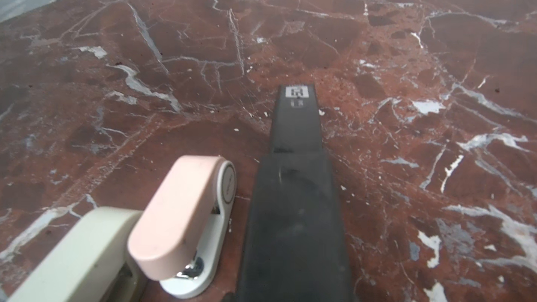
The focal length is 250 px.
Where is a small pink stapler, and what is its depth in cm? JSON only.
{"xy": [175, 240], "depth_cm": 9.9}
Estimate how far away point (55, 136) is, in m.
0.204
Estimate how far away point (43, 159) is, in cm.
18.9
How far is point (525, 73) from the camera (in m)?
0.200
